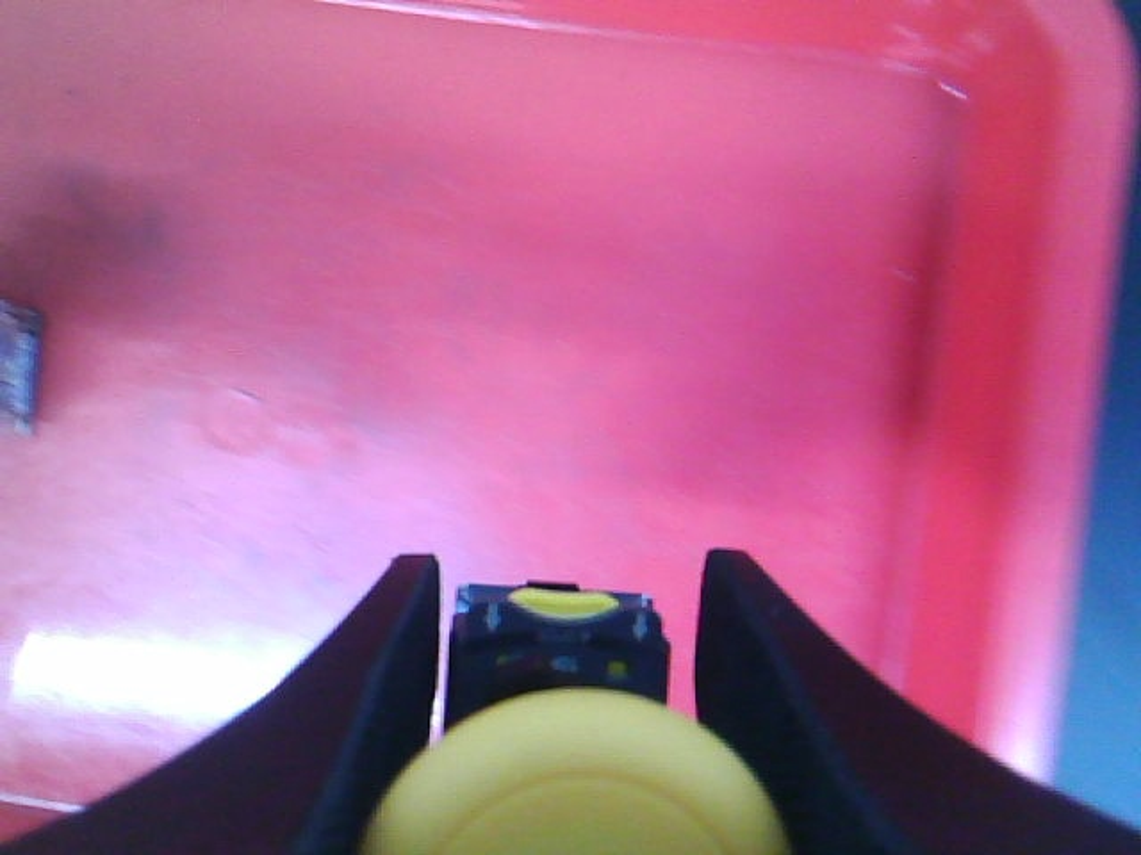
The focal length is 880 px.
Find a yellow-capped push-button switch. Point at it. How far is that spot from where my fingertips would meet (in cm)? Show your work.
Where the fingertips would meet: pixel (573, 622), depth ≈ 12.0 cm
Yellow-capped push-button switch: pixel (541, 601), depth ≈ 10.3 cm
Ahead = object depth - fingertip depth = 10.3 - 12.0 = -1.7 cm
Right of the fingertips ≈ -0.4 cm
Down from the fingertips ≈ -0.7 cm
Straight-line distance = √(ahead² + right² + down²) = √((-1.7)² + (-0.4)² + (-0.7)²) = 1.9 cm
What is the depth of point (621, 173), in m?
0.230
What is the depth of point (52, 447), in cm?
23.8
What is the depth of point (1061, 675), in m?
0.233
